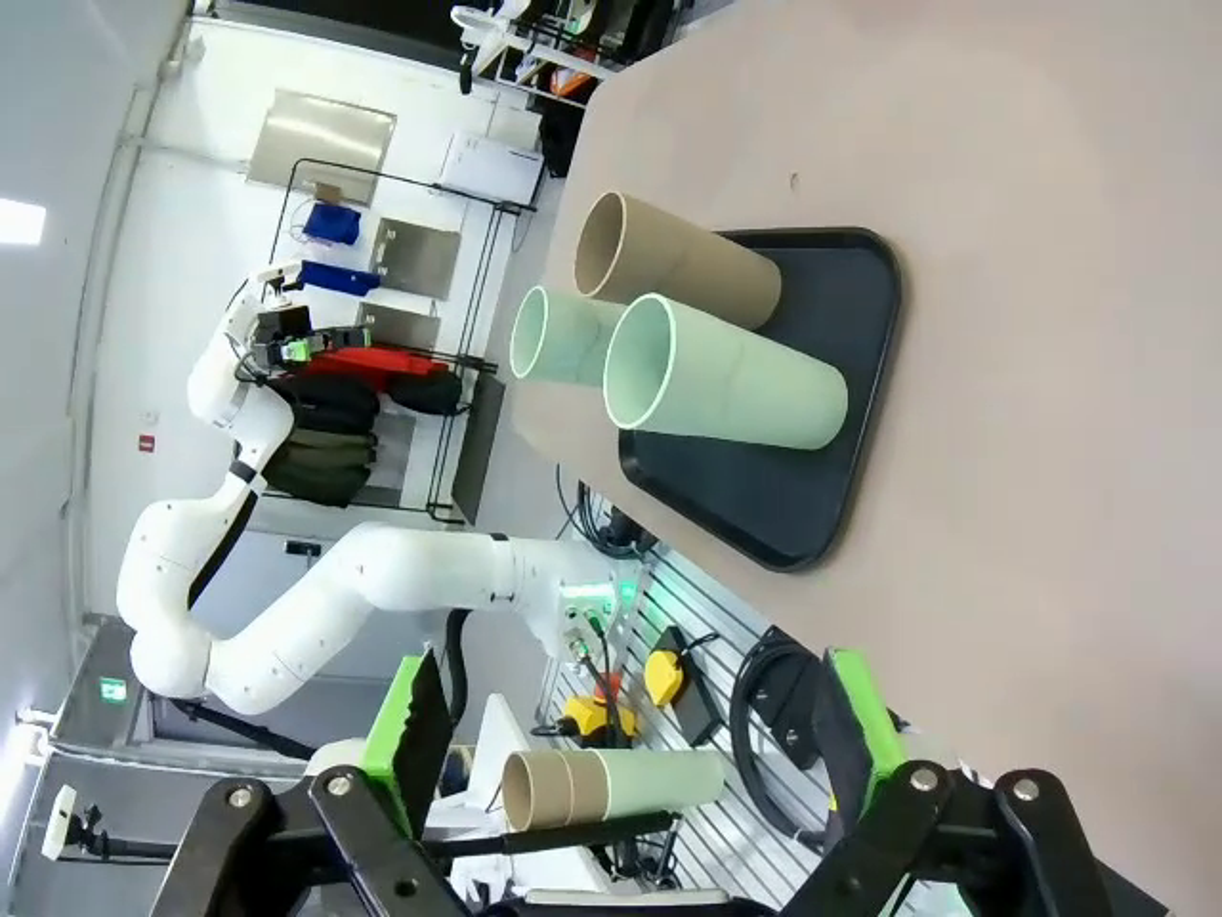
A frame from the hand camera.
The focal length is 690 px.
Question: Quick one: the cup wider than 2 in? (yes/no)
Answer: yes

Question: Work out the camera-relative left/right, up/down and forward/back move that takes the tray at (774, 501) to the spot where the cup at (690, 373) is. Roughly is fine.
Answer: 3 in to the left, 3 in up and 5 in back

